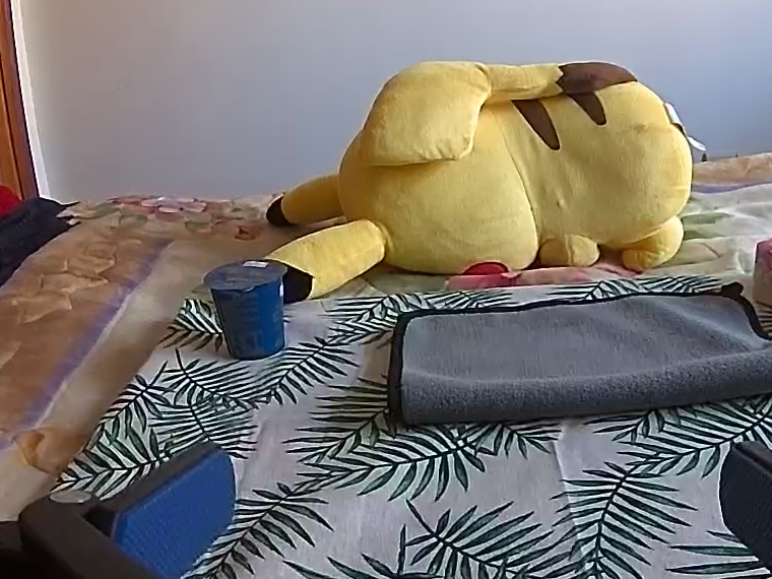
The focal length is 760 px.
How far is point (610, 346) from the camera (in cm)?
56.1
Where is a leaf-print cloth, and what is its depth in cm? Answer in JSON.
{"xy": [376, 535], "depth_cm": 38.3}
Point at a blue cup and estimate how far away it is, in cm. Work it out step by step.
Position in the image: (247, 292)
Edges: (244, 262), (244, 359)
Size in the image = 359 - 262 = 97 px
Real size ≈ 7.7 cm
Depth = focal length * real size / size in the image = 760 * 7.7 / 97 = 60.3 cm
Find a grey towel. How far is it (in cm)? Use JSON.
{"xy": [709, 342], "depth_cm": 54.3}
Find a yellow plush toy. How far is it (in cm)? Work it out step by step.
Position in the image: (472, 164)
Edges: (468, 61), (485, 261)
Size in the image = sqrt((485 - 468)^2 + (261 - 61)^2) = 201 px
Real size ≈ 21.3 cm
Depth = focal length * real size / size in the image = 760 * 21.3 / 201 = 80.5 cm
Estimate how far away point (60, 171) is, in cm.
178.9
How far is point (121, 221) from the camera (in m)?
0.908
